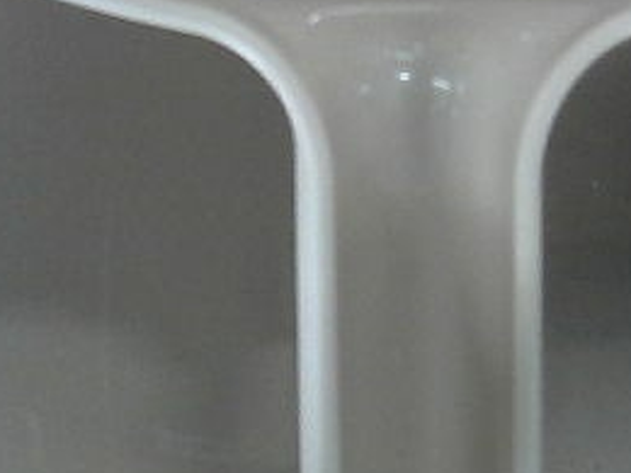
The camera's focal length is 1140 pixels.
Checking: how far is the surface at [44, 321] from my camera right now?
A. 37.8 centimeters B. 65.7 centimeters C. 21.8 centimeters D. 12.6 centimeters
C. 21.8 centimeters

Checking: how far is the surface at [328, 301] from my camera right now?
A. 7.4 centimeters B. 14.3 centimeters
B. 14.3 centimeters

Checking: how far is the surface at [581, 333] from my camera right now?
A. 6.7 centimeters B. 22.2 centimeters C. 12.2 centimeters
B. 22.2 centimeters

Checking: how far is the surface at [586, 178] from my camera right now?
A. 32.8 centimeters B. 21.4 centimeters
B. 21.4 centimeters

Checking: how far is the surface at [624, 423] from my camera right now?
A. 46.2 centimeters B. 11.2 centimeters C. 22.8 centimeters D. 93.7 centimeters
C. 22.8 centimeters

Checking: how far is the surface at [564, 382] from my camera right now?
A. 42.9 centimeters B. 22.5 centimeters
B. 22.5 centimeters

